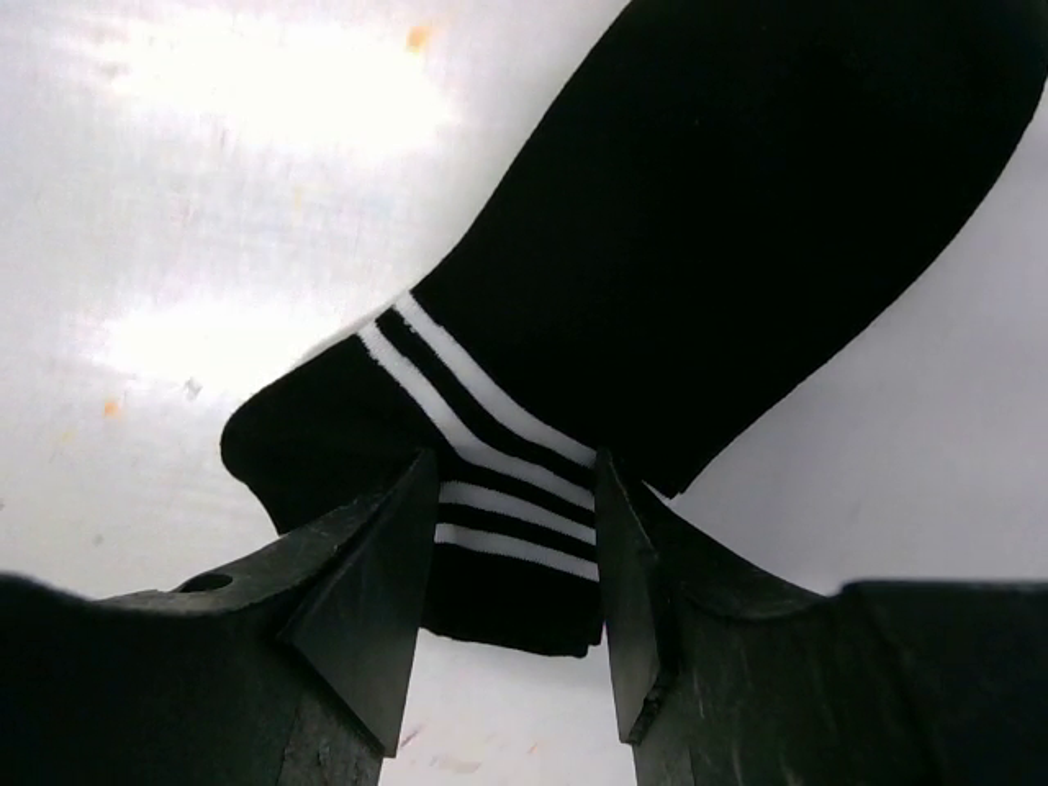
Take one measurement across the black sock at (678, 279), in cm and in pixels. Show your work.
Physical size ≈ 7.7 cm
Endpoints: (527, 146), (796, 383)
Apparent size = √((796 − 527)² + (383 − 146)²) = 359 px
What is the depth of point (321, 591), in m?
0.074
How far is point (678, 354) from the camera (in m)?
0.139
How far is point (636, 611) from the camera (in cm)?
8.6
